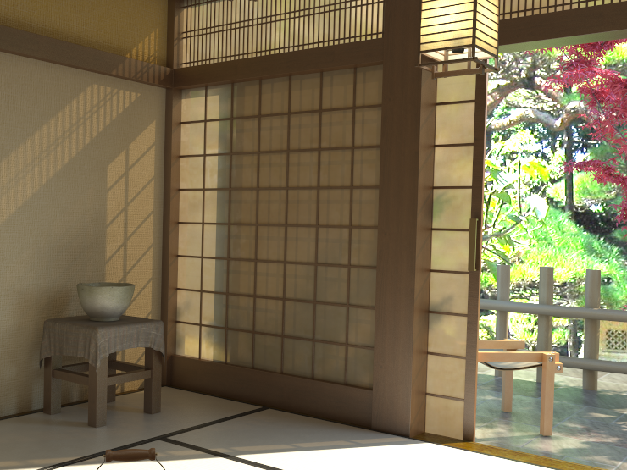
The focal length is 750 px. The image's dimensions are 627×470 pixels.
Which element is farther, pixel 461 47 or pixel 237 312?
pixel 237 312

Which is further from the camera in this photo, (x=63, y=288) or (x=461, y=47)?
(x=63, y=288)

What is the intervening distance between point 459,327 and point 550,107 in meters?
6.37

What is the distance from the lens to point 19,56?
4.59 meters

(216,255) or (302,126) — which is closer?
(302,126)

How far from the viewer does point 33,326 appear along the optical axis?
15.5 feet

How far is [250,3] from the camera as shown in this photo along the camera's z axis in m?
5.26

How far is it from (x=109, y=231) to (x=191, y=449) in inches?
73.0

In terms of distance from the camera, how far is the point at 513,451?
4.22 m

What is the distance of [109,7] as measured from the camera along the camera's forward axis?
515 centimetres

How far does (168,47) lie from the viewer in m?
5.59

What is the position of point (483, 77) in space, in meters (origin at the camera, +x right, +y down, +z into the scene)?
(0.97, -0.90, 4.38)

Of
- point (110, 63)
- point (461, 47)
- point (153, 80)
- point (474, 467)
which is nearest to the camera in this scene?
point (461, 47)

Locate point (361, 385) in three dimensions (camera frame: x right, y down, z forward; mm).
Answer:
(300, 946, 4709)

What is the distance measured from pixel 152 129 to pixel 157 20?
0.80 metres

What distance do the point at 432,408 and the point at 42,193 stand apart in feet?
9.15

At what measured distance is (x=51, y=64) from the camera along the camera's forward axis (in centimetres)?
478

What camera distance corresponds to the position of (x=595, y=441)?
4.86 meters

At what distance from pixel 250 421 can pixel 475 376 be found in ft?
4.57

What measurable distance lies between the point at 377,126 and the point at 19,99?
2.22 metres

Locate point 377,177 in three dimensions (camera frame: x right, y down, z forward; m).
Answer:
(0.39, -0.35, 4.66)

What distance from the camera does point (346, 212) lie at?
4.79 m

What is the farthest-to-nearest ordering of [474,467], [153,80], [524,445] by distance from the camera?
[153,80]
[524,445]
[474,467]
